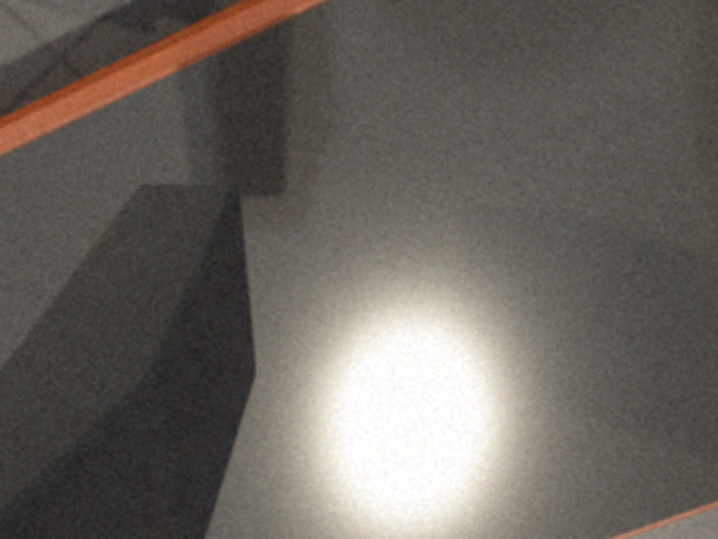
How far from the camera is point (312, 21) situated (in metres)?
0.11

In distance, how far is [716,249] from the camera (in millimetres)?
119

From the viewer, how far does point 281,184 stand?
120 millimetres

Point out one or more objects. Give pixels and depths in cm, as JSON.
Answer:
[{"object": "phone", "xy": [641, 145], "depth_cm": 11.5}]

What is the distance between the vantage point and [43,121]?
0.396ft
